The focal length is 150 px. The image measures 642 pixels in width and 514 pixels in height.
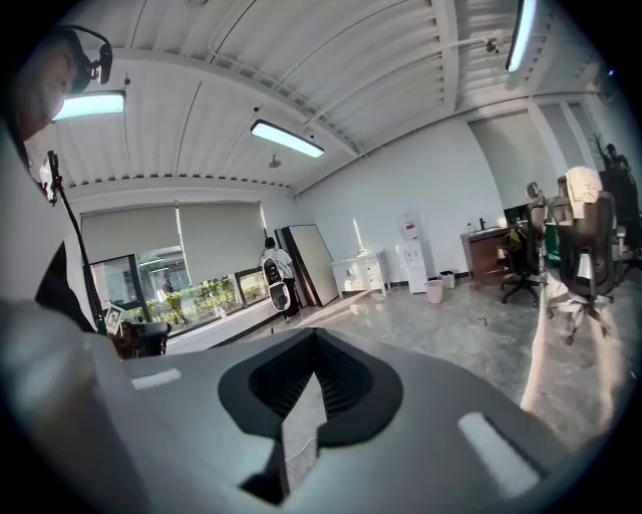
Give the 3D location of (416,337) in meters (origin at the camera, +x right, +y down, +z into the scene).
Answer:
(1.070, 0.884, 1.291)

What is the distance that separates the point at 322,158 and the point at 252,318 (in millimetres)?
3548

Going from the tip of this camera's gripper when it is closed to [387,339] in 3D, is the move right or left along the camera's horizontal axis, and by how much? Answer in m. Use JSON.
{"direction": "right", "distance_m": 0.815}

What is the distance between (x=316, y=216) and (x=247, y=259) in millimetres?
2029

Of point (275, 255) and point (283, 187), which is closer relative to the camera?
point (275, 255)

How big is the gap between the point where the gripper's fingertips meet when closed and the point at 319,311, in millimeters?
2952

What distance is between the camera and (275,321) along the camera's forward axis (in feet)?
9.347

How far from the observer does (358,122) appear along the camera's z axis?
2.006 meters

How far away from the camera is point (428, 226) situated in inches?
91.75

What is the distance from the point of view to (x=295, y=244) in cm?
322.1

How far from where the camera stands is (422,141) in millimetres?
2041

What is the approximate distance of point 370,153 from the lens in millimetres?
2720

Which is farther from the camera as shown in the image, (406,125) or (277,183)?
(277,183)

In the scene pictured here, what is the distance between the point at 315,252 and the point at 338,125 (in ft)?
8.425

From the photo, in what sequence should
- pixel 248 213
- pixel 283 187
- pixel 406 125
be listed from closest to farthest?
1. pixel 406 125
2. pixel 248 213
3. pixel 283 187

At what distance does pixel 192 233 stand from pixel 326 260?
2.908 m

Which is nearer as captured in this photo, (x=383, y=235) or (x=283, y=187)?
(x=383, y=235)

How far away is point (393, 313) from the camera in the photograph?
1.934m

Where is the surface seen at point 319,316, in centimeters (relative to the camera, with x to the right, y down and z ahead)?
(8.6, 114.2, 261.5)

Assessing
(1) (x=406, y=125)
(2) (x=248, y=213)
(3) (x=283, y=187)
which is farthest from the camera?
(3) (x=283, y=187)

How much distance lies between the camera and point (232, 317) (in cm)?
240.4

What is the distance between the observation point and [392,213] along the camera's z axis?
2717 mm

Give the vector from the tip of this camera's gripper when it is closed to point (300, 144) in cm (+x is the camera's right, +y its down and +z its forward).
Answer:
(-18.8, -155.2, 169.8)

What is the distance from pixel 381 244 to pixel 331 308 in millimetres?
1652

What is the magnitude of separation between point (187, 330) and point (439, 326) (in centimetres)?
364.2

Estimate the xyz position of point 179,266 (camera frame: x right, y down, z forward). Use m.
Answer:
(-2.366, 0.227, 2.116)

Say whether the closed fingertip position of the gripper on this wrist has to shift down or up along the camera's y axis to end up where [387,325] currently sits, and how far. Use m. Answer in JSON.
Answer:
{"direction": "down", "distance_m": 0.862}
